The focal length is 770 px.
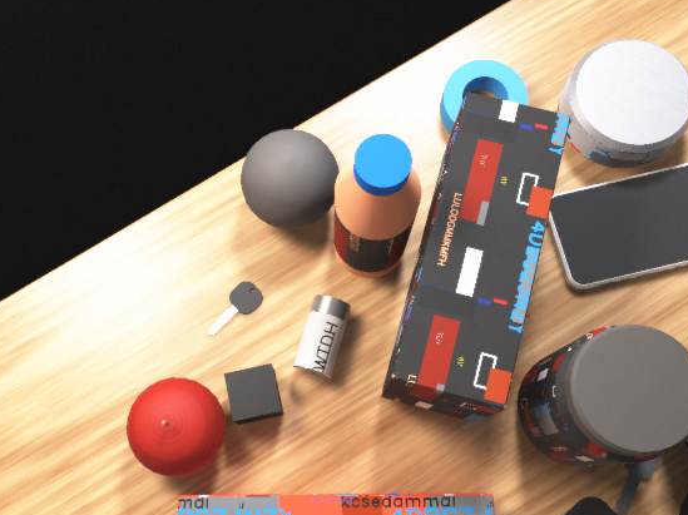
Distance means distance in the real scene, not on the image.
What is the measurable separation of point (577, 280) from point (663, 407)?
0.142 metres

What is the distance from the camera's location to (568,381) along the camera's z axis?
41.3 cm

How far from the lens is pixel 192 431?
45.3cm

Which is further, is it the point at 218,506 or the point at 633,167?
the point at 633,167

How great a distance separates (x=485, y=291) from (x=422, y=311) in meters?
0.037

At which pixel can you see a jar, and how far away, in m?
(612, 397), 0.405 m

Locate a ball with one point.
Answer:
(290, 179)

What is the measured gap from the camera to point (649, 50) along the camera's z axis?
0.550m

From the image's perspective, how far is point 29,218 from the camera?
1.127 meters

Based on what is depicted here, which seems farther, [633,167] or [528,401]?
[633,167]

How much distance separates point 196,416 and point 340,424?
0.336 ft

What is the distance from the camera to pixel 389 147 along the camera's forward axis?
0.408m

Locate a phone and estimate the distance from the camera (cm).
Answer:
(657, 221), 54.4 cm

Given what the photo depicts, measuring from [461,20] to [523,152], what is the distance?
1040mm

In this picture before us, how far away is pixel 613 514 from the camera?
49.0 centimetres

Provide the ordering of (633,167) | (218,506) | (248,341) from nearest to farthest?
(218,506), (248,341), (633,167)

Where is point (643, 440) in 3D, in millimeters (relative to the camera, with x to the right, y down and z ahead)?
(152, 93, 399)

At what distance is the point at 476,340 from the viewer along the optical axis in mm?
429

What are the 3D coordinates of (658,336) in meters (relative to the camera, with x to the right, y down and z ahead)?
(0.164, 0.042, 0.414)

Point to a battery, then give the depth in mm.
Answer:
[322,336], 500 mm

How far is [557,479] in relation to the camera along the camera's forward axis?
50.3cm
